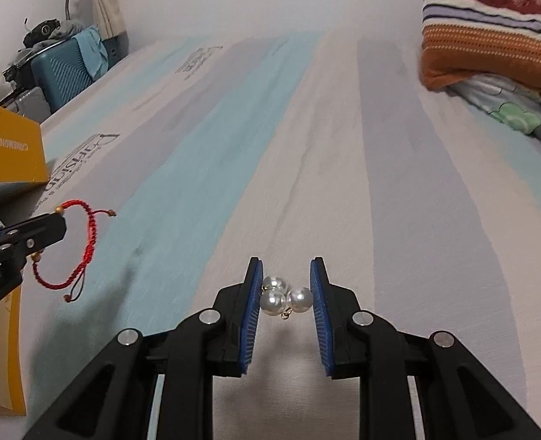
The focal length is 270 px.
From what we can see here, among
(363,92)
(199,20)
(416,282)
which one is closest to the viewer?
(416,282)

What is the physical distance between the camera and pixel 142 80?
71.5 centimetres

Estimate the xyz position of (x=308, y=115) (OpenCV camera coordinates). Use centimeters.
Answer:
(6.8, -18.9, 45.6)

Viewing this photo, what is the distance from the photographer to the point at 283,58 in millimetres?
704

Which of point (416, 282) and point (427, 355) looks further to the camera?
point (416, 282)

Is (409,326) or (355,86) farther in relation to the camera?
(355,86)

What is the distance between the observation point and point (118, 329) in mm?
197

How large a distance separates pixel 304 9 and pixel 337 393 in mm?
1098

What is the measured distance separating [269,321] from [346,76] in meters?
0.616

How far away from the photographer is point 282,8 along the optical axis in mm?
788

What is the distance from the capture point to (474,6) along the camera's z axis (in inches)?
14.16

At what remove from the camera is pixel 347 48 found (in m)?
0.726

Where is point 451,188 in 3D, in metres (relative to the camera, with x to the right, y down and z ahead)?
(0.237, -0.038, 0.294)

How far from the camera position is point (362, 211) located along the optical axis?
0.913 ft

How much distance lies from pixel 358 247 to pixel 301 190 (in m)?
0.102

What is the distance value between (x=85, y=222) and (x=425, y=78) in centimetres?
79.2

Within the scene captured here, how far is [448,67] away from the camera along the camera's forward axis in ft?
1.565

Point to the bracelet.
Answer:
[72, 247]
